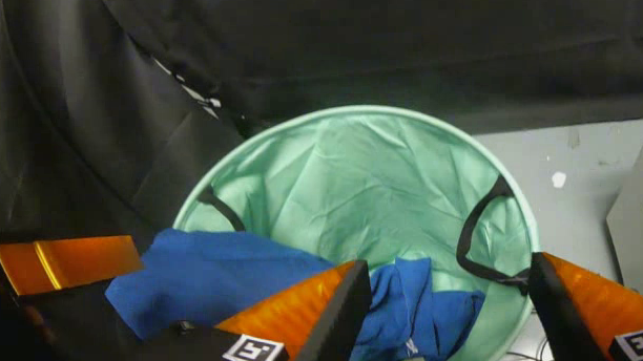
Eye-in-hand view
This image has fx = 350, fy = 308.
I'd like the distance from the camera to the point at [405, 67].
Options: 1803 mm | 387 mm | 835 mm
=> 835 mm
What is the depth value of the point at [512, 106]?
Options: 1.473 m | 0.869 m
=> 0.869 m
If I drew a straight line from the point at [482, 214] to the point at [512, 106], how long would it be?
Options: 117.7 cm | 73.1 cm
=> 73.1 cm
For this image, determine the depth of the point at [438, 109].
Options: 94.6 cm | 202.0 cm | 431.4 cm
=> 94.6 cm
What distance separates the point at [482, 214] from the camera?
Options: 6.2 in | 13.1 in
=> 13.1 in
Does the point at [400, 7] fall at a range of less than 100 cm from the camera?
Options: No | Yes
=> Yes
